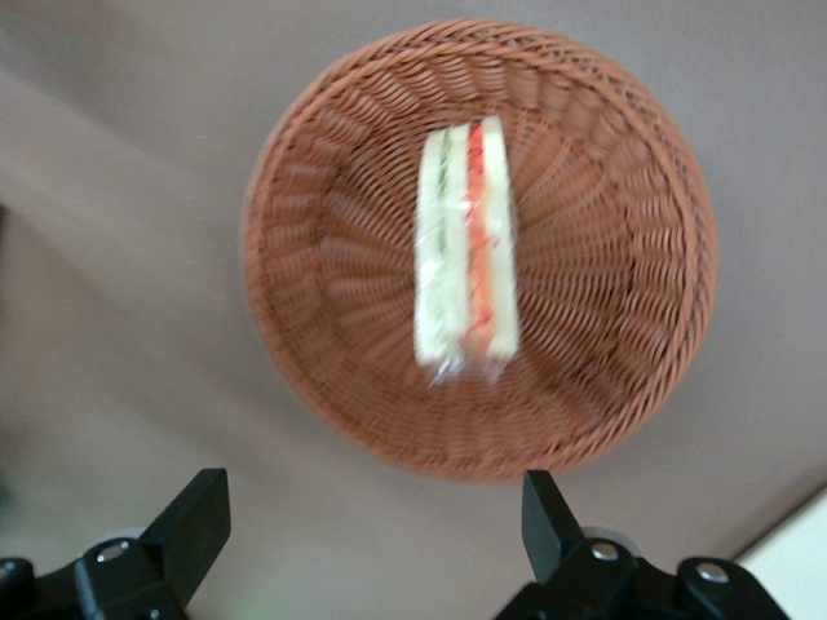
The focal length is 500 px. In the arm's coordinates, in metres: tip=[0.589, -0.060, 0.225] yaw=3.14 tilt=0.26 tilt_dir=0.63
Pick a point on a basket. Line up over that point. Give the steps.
Basket: pixel (615, 255)
Where the gripper would land: (431, 363)
Error right in the image ≈ 0.102 m
Error up in the image ≈ 0.035 m
Image right, in the arm's axes = (cos(yaw), sin(yaw)) = (cos(3.14), sin(3.14)) = (-1.000, 0.002)
Image up, in the arm's axes = (-sin(yaw), cos(yaw)) = (-0.002, -1.000)
Move = error right × image right + error up × image up = 0.102 × (-1.000, 0.002) + 0.035 × (-0.002, -1.000) = (-0.102, -0.035) m
Target = tip + move = (0.589, -0.060) + (-0.102, -0.035) = (0.487, -0.095) m
Distance to move = √((-0.102)² + (-0.035)²) = 0.108 m
Lined up to begin with (within 0.02 m)? 0.108 ≥ 0.02, so no
